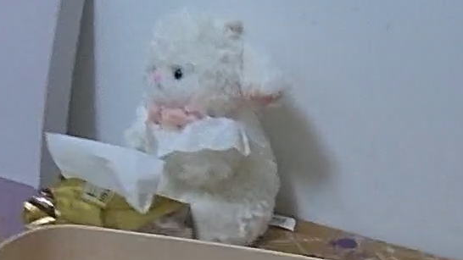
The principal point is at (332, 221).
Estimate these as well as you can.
Question: With axes x right, y down, z forward, give the vector in millimeters that goes from the camera to the plush lamb.
Answer: (-98, -122, 541)

